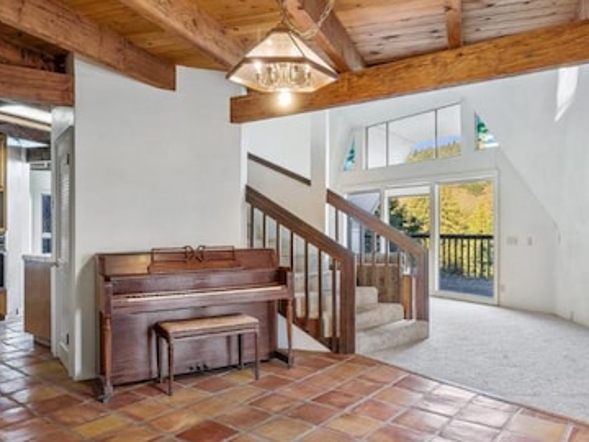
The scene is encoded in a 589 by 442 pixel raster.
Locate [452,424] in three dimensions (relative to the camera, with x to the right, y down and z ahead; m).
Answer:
(0.96, 1.23, 2.84)

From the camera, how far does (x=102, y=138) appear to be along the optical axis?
3.89 metres

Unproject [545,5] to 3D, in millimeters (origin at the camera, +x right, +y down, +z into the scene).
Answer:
(1661, -1416, 3102)

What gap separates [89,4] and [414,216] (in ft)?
20.1

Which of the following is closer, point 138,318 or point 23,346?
point 138,318

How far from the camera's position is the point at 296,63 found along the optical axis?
8.00 feet

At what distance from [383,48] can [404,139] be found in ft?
15.7

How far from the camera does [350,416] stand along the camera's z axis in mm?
3011

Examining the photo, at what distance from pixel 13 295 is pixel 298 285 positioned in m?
4.16

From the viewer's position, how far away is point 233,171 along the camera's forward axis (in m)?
4.46

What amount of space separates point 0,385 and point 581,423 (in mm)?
4062

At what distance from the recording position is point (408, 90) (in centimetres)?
378

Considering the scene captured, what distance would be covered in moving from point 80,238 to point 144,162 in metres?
0.79

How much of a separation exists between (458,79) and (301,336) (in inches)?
105

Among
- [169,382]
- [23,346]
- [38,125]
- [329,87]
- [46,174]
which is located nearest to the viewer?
[169,382]

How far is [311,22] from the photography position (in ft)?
9.77

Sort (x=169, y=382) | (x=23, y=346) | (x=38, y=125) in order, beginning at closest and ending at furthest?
(x=169, y=382), (x=23, y=346), (x=38, y=125)

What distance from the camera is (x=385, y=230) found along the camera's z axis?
5.35m

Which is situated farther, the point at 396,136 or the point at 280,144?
the point at 396,136

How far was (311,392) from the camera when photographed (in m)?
3.47

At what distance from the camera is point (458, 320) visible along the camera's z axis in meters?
5.87

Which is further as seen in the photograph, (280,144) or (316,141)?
(280,144)

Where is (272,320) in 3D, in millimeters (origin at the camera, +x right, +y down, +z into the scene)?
(-190, 900, 4345)
